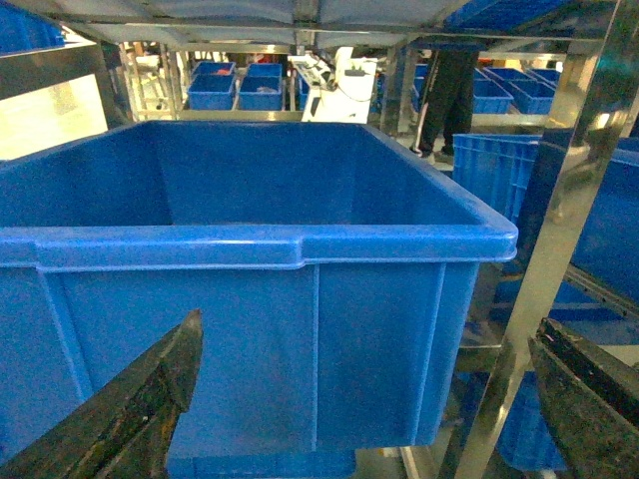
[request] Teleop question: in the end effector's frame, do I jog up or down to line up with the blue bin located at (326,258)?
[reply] The gripper should go down.
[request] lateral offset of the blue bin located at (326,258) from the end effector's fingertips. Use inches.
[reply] Should be 0.4 in to the left.
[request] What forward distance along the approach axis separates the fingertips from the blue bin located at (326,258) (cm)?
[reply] About 9.7 cm.
